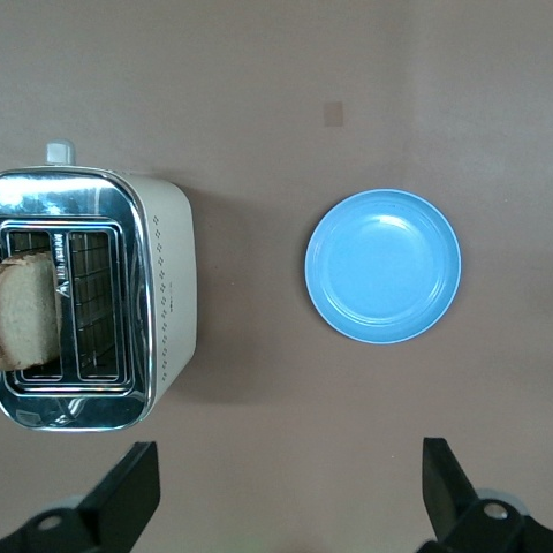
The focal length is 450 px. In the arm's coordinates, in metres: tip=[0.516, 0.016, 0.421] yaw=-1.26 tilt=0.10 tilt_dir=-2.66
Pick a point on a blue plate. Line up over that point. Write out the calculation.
Blue plate: pixel (383, 259)
Spot straight below the gripper: (308, 271)
Offset right in the image: about 0.098 m
Offset up in the image: about 0.010 m
Image right, in the arm's axes = (cos(yaw), sin(yaw)) = (cos(-1.26), sin(-1.26)) = (0.306, -0.952)
Image up, in the arm's axes = (-sin(yaw), cos(yaw)) = (0.952, 0.306)
Move = offset right * image right + offset up * image up = 0.098 * (0.306, -0.952) + 0.010 * (0.952, 0.306) = (0.040, -0.090) m
Target = tip + move = (0.516, 0.016) + (0.040, -0.090) = (0.556, -0.074) m
Distance to move = sqrt(0.040^2 + (-0.090)^2) = 0.098 m
Lined up before moving (within 0.02 m)? 0.098 >= 0.02, so no
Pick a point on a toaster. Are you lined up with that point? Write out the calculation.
Toaster: pixel (114, 229)
Spot straight below the gripper: (308, 271)
Offset right in the image: about -0.167 m
Offset up in the image: about 0.066 m
Image right, in the arm's axes = (cos(yaw), sin(yaw)) = (cos(-1.26), sin(-1.26)) = (0.306, -0.952)
Image up, in the arm's axes = (-sin(yaw), cos(yaw)) = (0.952, 0.306)
Move = offset right * image right + offset up * image up = -0.167 * (0.306, -0.952) + 0.066 * (0.952, 0.306) = (0.012, 0.179) m
Target = tip + move = (0.516, 0.016) + (0.012, 0.179) = (0.528, 0.195) m
Distance to move = sqrt(0.012^2 + 0.179^2) = 0.179 m
Lined up (within 0.02 m)? 0.179 >= 0.02, so no
